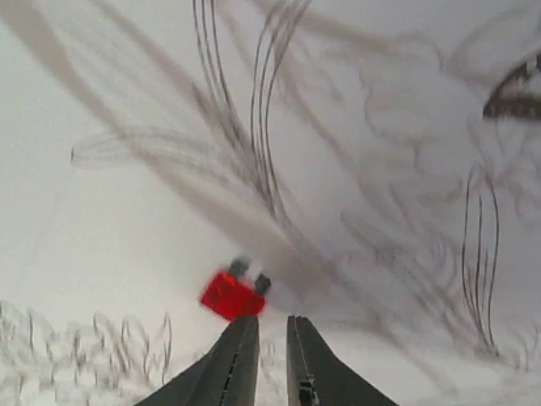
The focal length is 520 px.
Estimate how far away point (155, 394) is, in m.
0.088
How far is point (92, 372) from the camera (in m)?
0.170
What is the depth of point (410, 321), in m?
0.166
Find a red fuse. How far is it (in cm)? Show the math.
Pixel: (229, 295)
Edges: (216, 274), (259, 312)
Size in pixels = sqrt((259 - 216)^2 + (312 - 274)^2) = 57 px
Real size ≈ 1.8 cm
Depth = focal length * real size / size in pixels = 520 * 1.8 / 57 = 16.4 cm
